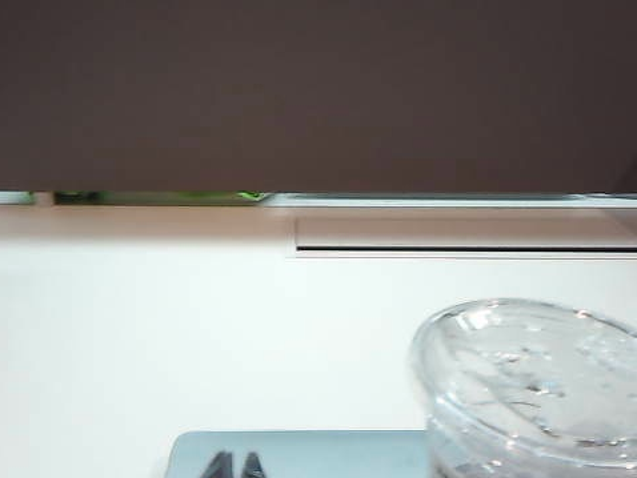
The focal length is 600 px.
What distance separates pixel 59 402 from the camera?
1.316 ft

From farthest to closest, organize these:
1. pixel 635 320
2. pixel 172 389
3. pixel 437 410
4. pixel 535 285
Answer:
pixel 535 285
pixel 635 320
pixel 172 389
pixel 437 410

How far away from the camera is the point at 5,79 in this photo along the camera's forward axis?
670 millimetres

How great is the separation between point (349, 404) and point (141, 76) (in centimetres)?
45.4

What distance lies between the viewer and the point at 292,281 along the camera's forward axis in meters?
0.569

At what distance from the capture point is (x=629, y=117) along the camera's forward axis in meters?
0.724

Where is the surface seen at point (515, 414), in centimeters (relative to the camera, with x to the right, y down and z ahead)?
(6.0, 5.4, 18.9)

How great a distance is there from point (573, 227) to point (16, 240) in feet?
2.040

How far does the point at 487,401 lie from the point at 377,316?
0.322 m

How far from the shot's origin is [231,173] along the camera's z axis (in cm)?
73.4

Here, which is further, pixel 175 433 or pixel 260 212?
pixel 260 212

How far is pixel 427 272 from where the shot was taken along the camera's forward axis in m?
0.595

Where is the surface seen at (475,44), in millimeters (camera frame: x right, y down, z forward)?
(173, -215, 677)

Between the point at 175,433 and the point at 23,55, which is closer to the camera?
the point at 175,433

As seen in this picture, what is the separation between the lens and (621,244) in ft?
2.195

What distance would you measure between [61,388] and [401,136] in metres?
0.471

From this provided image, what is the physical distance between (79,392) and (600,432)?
0.341 metres

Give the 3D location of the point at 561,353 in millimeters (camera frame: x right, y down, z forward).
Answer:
(85, 40, 215)

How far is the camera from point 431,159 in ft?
2.421

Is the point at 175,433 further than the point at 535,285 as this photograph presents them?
No

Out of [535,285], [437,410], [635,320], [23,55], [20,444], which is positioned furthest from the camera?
[23,55]

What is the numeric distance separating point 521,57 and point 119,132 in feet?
1.534

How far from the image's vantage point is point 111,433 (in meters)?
0.375
